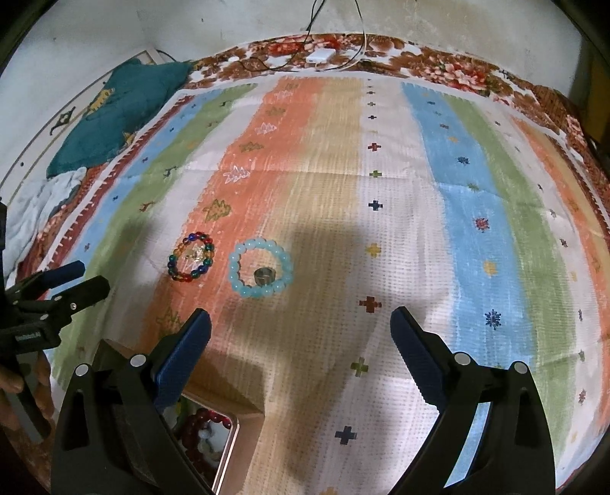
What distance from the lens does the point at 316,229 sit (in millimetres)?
250

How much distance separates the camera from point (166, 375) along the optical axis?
0.208 ft

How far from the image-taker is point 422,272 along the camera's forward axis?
0.679ft

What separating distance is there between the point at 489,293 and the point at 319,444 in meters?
0.216

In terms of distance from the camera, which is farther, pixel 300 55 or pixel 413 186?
pixel 300 55

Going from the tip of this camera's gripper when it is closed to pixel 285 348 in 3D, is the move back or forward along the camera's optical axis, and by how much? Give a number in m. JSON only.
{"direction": "forward", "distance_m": 0.058}

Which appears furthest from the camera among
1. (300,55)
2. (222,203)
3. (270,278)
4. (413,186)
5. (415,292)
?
(300,55)

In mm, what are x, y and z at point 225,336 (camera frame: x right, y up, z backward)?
(-73, -80, -198)

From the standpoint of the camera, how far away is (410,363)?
0.084 m

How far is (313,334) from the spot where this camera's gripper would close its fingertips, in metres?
0.072

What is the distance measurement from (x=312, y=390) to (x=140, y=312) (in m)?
0.205

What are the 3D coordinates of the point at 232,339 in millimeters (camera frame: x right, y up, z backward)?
(-65, -82, -196)

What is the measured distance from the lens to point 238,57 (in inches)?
26.20

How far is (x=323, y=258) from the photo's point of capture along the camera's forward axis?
0.230 metres

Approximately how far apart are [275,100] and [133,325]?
49.4 centimetres

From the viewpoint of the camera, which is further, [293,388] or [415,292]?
[415,292]

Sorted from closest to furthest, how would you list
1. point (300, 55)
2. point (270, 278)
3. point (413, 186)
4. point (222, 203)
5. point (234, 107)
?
point (270, 278) → point (413, 186) → point (222, 203) → point (234, 107) → point (300, 55)

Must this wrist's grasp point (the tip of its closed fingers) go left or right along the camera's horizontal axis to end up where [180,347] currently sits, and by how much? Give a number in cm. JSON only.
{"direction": "left", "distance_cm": 5.0}

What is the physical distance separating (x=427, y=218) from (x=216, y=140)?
0.373 meters

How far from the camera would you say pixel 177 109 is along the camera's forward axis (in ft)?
1.766

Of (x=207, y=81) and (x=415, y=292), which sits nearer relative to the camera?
(x=415, y=292)

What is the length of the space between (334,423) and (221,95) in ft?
2.359

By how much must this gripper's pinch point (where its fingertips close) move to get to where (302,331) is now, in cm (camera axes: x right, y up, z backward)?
(-0.2, -3.4, -6.5)

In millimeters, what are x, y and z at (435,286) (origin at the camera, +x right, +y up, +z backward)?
(125, -35, -196)

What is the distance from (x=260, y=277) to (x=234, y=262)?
0.118ft

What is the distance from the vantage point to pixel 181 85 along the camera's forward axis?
622 mm

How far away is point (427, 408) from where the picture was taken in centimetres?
13.8
